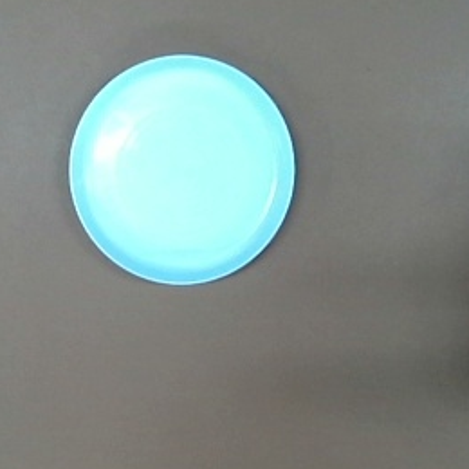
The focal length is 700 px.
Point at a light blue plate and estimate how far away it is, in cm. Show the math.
Pixel: (183, 148)
Edge pixels: (182, 56), (182, 284)
Size in the image = 284 - 56 = 228 px
Real size ~ 18.4 cm
Depth = focal length * real size / size in the image = 700 * 18.4 / 228 = 56.5 cm
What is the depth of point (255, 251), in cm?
58.6
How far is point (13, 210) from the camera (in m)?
0.604
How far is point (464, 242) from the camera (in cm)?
59.2
